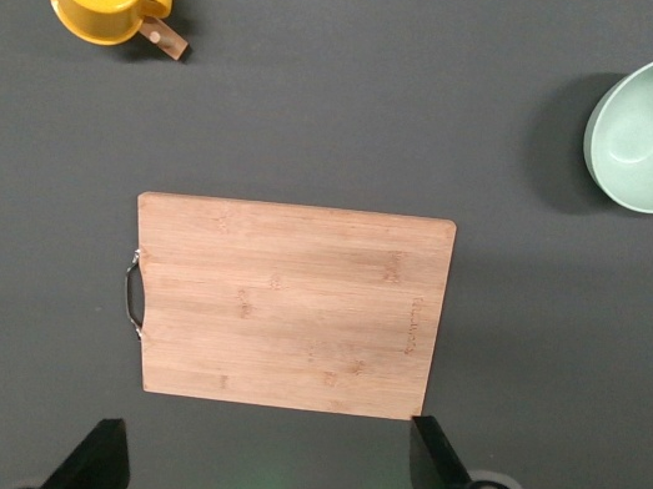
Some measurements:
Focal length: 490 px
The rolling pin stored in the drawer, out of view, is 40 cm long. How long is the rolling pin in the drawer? The rolling pin is 40 cm long.
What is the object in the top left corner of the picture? It looks like a yellow cup or mug with a handle.
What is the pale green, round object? A bowl
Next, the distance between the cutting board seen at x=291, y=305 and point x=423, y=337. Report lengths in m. 0.150
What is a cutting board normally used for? Chopping and slicing food
